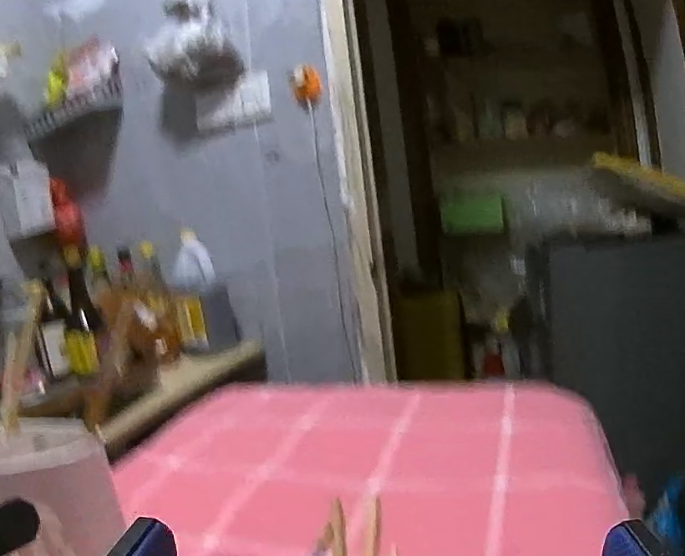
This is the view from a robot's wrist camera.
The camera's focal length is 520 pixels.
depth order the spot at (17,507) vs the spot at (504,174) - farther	spot at (504,174)
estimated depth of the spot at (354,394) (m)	0.61
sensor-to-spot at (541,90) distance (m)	1.97
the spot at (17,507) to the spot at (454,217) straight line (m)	2.00
